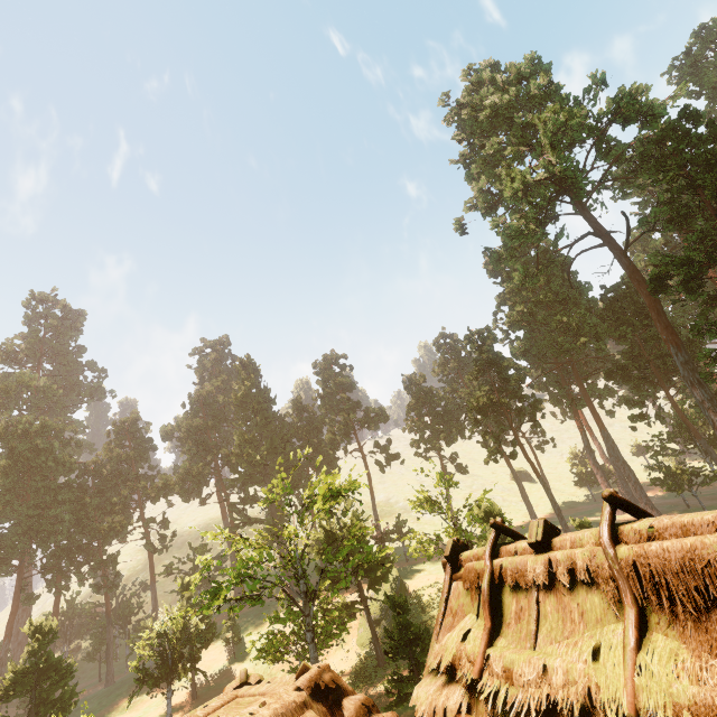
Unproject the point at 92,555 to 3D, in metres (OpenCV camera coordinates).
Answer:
(-31.66, 23.39, 42.66)

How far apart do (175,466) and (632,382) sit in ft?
206

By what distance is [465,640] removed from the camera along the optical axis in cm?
524

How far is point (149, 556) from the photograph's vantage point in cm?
4512

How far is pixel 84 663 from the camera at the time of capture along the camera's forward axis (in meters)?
47.9

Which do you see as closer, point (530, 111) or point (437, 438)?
point (530, 111)

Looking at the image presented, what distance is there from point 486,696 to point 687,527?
314 centimetres

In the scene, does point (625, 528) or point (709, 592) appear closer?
point (709, 592)

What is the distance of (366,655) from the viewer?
29.5 metres

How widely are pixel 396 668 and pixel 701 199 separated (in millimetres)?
42083

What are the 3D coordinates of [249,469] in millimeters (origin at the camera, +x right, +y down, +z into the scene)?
(-14568, 14867, 47812)

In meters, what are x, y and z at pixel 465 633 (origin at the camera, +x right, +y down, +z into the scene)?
(1.60, 4.11, 5.36)

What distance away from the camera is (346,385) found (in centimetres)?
5366

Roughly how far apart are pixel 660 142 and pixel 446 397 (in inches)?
1442

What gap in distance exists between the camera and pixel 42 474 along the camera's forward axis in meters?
40.7

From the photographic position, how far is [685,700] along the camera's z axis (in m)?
2.78

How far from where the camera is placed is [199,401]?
2228 inches

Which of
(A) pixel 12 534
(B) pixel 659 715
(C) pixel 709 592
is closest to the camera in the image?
(B) pixel 659 715

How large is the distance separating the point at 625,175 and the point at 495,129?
49.3 feet

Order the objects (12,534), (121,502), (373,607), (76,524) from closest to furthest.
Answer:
(373,607) → (12,534) → (76,524) → (121,502)

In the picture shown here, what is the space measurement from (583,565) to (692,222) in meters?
37.6

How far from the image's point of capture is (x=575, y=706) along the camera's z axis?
337 centimetres
